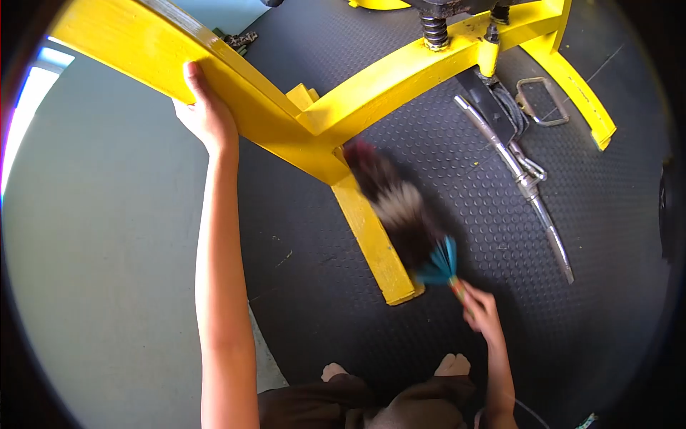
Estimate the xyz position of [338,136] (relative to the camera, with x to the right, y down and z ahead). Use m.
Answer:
(-0.005, -0.111, 0.326)

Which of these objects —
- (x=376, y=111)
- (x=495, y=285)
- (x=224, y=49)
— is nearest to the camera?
(x=224, y=49)

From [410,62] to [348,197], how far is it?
0.947 feet

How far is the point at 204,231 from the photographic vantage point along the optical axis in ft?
0.602

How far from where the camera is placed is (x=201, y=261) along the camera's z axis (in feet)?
0.586

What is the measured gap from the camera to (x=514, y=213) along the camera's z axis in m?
0.368

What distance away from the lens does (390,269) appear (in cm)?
40.2

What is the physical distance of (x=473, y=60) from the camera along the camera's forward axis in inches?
10.23

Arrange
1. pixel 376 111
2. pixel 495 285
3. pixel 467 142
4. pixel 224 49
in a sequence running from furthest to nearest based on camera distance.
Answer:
pixel 467 142 > pixel 495 285 > pixel 376 111 > pixel 224 49

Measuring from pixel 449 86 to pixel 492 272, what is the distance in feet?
1.511

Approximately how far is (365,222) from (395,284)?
137 mm

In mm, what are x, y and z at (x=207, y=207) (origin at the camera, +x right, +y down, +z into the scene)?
(-131, -1, 187)

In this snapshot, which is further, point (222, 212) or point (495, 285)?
point (495, 285)

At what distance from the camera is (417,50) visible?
260mm

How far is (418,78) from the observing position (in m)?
0.273

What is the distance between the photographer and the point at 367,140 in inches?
20.74

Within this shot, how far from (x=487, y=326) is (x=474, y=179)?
300 mm

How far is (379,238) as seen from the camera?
417mm

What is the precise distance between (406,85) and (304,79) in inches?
20.38

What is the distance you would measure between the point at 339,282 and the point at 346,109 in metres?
0.390

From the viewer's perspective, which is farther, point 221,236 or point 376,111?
point 376,111

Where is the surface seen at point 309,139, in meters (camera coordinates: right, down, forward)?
(-0.046, -0.098, 0.301)
